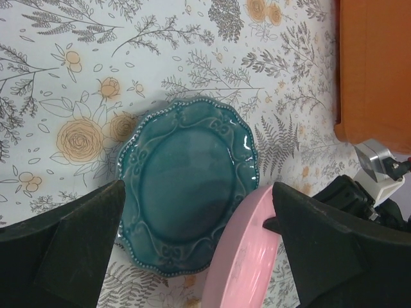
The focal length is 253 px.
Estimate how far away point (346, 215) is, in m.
0.09
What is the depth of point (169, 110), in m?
0.25
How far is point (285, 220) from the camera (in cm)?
12.7
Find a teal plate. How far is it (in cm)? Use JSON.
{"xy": [187, 193], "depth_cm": 29.4}
